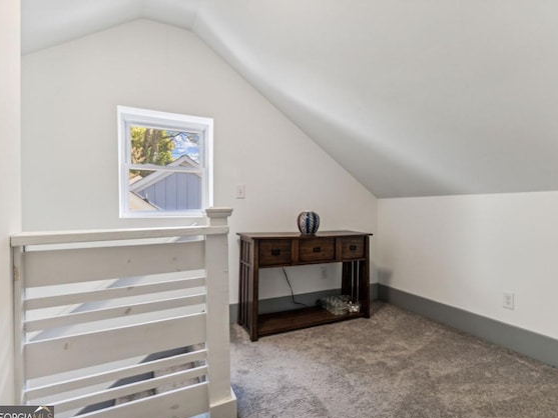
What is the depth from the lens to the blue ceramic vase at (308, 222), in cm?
238.1
